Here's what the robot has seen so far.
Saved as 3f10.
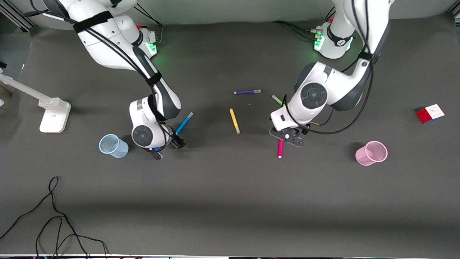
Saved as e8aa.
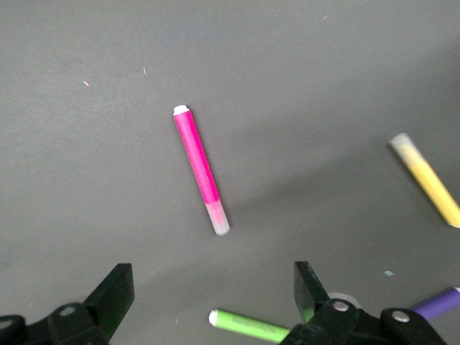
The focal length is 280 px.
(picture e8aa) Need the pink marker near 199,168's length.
Roughly 137 mm at its longest.
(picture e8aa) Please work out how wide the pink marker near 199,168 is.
Close to 17 mm.
